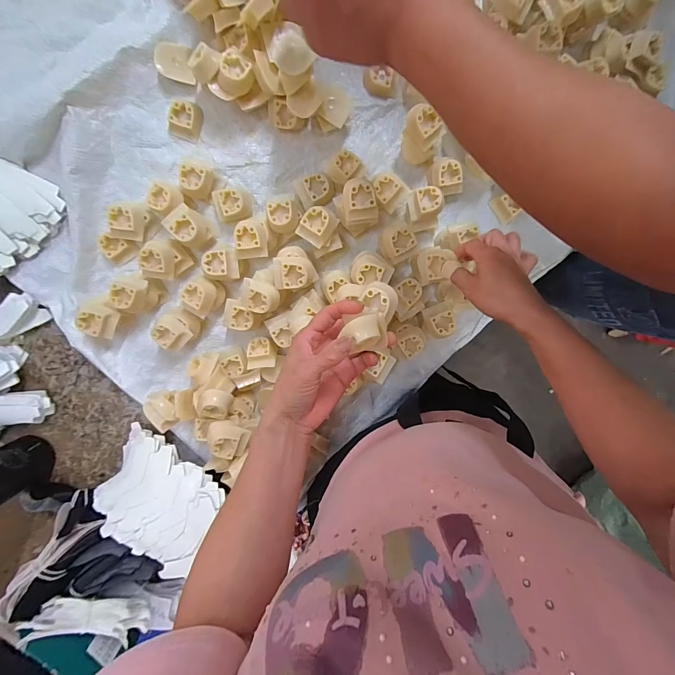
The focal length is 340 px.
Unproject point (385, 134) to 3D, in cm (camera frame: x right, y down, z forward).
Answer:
(6.6, -27.1, 43.0)

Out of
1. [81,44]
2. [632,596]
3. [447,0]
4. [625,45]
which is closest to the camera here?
[632,596]

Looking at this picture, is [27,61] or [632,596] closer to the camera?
[632,596]

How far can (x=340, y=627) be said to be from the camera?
0.585 ft

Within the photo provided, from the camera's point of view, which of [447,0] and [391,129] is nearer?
[447,0]

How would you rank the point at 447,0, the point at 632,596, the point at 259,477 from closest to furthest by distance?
the point at 632,596
the point at 447,0
the point at 259,477

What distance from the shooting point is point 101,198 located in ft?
1.435

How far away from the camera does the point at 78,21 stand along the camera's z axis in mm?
406

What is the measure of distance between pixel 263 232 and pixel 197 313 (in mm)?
132

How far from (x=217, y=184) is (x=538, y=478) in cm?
49.7

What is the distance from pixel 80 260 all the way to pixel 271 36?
36.3cm

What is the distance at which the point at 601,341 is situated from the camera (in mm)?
1196

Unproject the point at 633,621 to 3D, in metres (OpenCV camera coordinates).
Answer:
(0.128, 0.122, 0.145)

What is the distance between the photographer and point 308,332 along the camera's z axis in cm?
32.2

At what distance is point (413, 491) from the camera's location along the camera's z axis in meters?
0.261

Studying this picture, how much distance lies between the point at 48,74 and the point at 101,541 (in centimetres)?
58.9

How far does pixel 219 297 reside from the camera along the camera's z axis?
0.443 meters

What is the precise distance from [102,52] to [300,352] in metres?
0.435

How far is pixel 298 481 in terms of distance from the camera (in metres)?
0.322

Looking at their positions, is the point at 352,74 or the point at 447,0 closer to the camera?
the point at 447,0

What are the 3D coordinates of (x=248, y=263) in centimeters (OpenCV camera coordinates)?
(-12.0, -10.4, 46.2)

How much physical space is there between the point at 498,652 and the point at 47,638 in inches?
22.72

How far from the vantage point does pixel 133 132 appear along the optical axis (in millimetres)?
431
